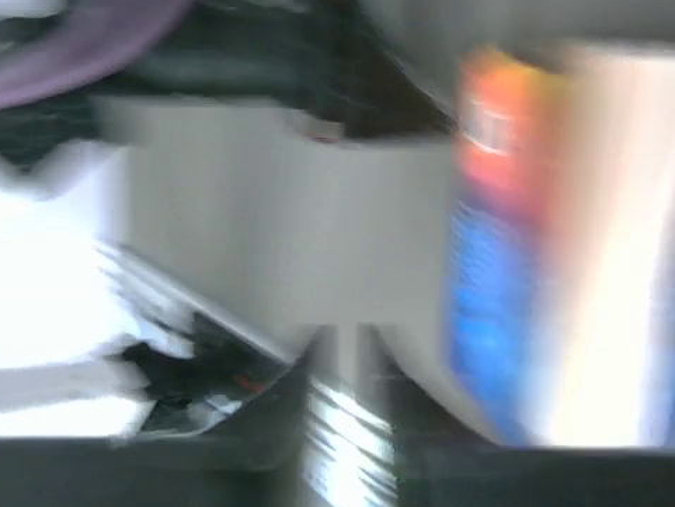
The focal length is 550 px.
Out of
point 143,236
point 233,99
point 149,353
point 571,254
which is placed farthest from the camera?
point 143,236

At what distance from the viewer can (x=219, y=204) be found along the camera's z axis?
1.988 feet

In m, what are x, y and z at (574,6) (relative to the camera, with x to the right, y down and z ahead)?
(0.137, -0.143, 0.311)

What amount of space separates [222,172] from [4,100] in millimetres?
335

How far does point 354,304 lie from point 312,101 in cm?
21.7

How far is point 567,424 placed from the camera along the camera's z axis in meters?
0.290

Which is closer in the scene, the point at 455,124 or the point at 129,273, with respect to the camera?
the point at 455,124

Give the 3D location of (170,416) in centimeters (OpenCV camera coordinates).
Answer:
(-16.3, 15.9, 54.0)

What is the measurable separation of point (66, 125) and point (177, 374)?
335mm

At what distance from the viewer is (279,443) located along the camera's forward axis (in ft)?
0.239

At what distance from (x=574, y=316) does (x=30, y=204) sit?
696mm

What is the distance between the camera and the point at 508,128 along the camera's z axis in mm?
290

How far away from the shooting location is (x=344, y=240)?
1.576ft

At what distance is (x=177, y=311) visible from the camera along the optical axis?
714 millimetres

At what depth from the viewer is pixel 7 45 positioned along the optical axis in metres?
0.273

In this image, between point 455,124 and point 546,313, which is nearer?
point 546,313

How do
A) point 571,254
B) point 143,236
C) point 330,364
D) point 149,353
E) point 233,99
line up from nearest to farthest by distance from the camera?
point 330,364, point 571,254, point 233,99, point 149,353, point 143,236

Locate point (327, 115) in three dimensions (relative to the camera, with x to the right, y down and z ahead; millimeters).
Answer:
(-5, -78, 315)

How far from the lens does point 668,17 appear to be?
0.279 meters

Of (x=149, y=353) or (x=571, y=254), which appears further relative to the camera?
(x=149, y=353)

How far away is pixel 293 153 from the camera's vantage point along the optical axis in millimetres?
504

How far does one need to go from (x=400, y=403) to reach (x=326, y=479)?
0.113 feet

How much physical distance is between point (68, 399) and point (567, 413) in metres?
0.387
